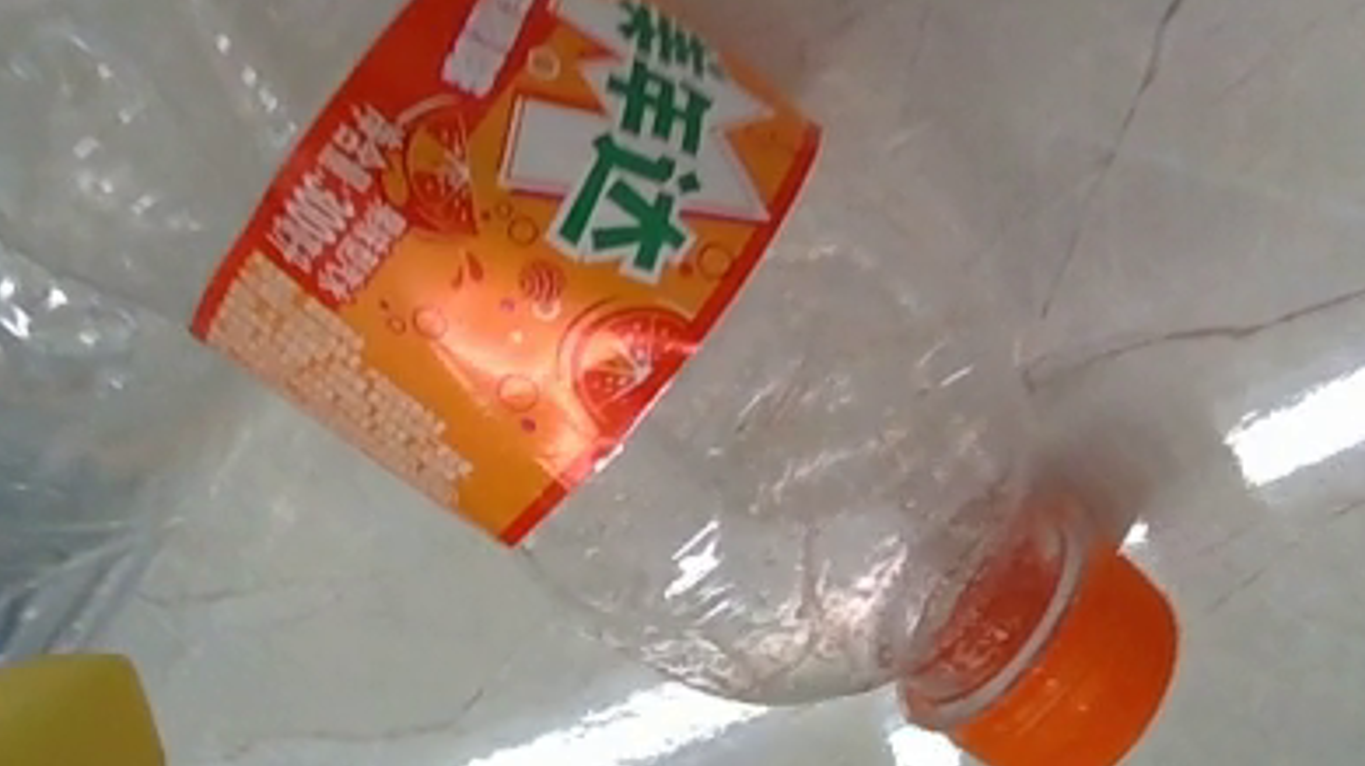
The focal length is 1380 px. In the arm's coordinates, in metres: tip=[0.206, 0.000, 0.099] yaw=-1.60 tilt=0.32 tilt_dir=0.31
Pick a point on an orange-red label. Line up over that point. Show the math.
Orange-red label: at (547, 176)
Spot straight below the gripper: (897, 360)
Error right in the image ≈ -0.031 m
Error up in the image ≈ 0.031 m
Image right, in the arm's axes = (cos(yaw), sin(yaw)) = (cos(-1.60), sin(-1.60)) = (-0.029, -1.000)
Image up, in the arm's axes = (-sin(yaw), cos(yaw)) = (1.000, -0.029)
Move = error right × image right + error up × image up = -0.031 × (-0.029, -1.000) + 0.031 × (1.000, -0.029) = (0.032, 0.030) m
Target = tip + move = (0.206, 0.000) + (0.032, 0.030) = (0.238, 0.030) m
Distance to move = √(0.032² + 0.030²) = 0.044 m
Lined up already (within 0.02 m)? 0.044 ≥ 0.02, so no
